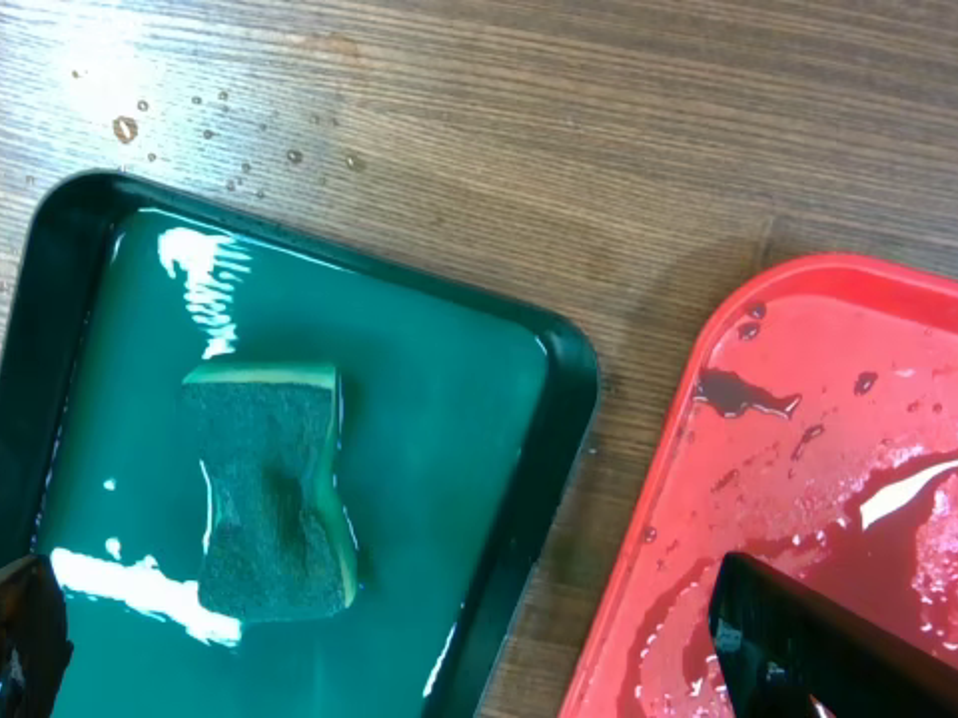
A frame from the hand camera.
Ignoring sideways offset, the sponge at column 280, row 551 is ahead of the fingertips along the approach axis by 10.3 cm.
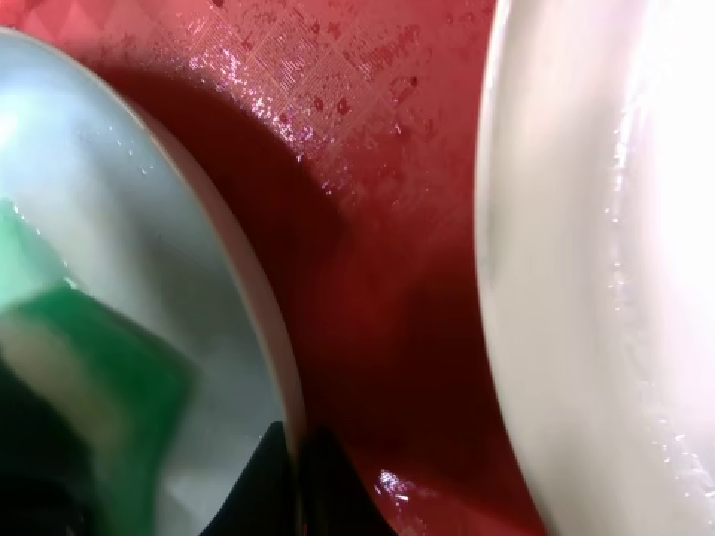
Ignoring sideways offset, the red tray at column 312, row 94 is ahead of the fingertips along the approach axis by 2.4 cm.
